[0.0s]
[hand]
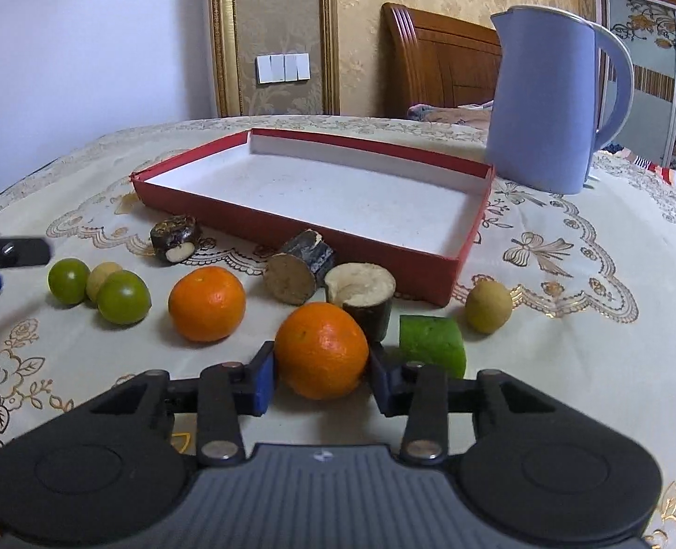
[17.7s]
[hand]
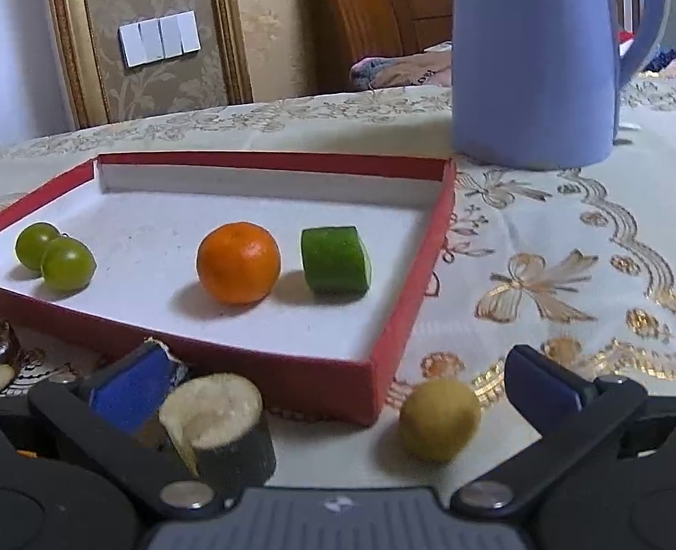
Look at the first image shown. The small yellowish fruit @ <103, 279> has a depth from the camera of 0.193 meters.
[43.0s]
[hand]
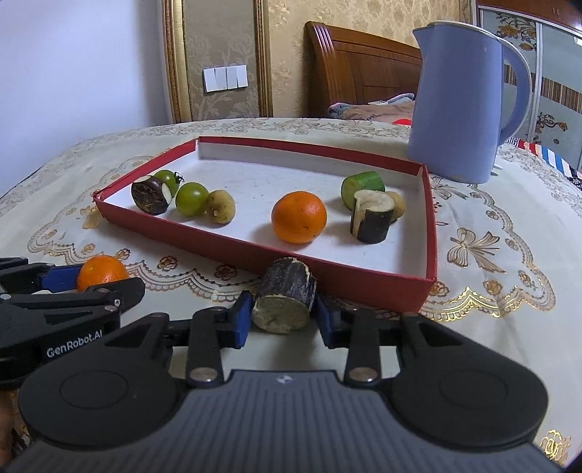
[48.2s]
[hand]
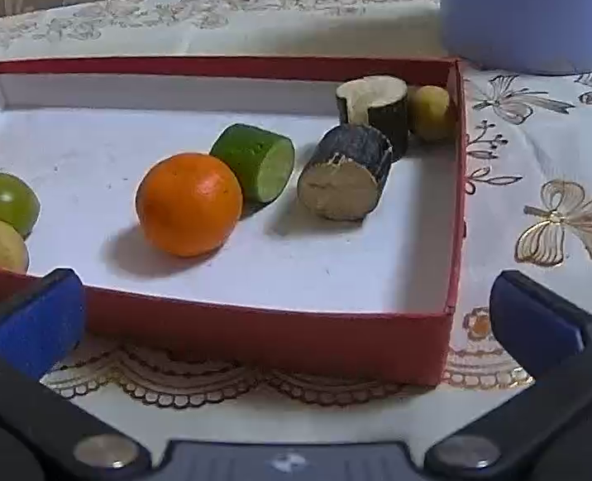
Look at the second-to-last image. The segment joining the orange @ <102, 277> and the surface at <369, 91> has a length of 1.412 meters.
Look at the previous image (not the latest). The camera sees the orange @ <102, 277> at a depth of 0.154 meters.
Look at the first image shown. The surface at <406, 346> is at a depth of 0.148 meters.
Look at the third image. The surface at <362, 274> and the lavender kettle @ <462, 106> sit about 0.304 meters from each other.
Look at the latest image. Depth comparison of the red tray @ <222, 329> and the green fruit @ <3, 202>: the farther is the green fruit.
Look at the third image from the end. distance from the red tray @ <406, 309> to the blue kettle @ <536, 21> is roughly 0.263 meters
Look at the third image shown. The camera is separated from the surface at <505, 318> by 0.138 meters.
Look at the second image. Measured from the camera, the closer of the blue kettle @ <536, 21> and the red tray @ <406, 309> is the red tray.
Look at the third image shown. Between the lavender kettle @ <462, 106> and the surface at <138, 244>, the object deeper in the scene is the lavender kettle @ <462, 106>.
